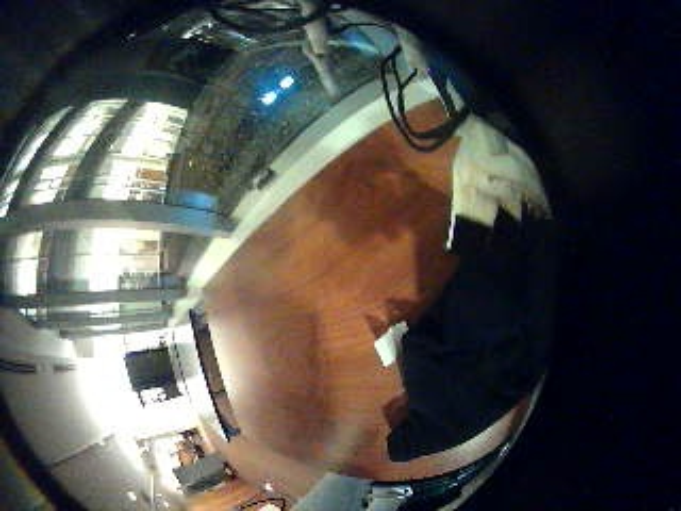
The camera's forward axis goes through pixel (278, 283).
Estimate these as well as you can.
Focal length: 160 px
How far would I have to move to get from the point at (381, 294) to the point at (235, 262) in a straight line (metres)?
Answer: I'd say 0.355 m.
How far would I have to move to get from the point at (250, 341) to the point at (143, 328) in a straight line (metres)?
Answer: I'd say 4.503 m.
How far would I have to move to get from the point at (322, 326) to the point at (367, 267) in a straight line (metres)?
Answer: I'd say 0.115 m.
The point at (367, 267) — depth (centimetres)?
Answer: Around 19.5 cm.
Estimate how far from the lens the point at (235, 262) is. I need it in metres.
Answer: Its depth is about 0.425 m.
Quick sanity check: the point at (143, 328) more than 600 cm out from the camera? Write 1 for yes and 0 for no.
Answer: 0
